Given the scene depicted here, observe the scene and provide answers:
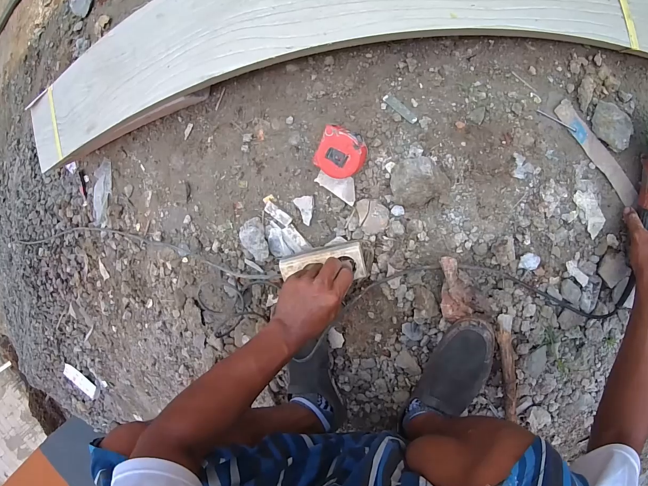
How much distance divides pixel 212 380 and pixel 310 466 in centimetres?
19.7

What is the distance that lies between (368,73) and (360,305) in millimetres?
389

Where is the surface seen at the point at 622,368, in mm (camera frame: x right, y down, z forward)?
(395, 158, 271)

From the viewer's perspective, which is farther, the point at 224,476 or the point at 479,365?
the point at 479,365

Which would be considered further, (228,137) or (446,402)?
(228,137)

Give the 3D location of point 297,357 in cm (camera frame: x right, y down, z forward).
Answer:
(-5.0, 21.1, 57.7)

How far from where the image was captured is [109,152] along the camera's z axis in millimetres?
750

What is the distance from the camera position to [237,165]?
60.1 cm

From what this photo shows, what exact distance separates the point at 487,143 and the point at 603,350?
0.424 meters

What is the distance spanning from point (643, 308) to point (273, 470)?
1.908 ft

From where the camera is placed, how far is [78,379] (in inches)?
42.11

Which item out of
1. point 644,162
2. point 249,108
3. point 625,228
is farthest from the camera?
point 249,108

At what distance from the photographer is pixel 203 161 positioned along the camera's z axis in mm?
628

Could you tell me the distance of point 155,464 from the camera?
22.8 cm

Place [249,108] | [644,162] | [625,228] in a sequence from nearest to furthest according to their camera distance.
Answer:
1. [644,162]
2. [625,228]
3. [249,108]

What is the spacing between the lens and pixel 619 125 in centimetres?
30.8

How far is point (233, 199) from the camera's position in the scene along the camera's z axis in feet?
2.076

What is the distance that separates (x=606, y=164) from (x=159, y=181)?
0.890m

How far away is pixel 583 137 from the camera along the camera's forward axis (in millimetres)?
362

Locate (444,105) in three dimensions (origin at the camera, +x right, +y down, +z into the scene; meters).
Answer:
(0.176, -0.210, 0.435)

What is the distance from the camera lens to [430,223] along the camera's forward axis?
0.497m

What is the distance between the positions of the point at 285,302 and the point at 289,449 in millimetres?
231
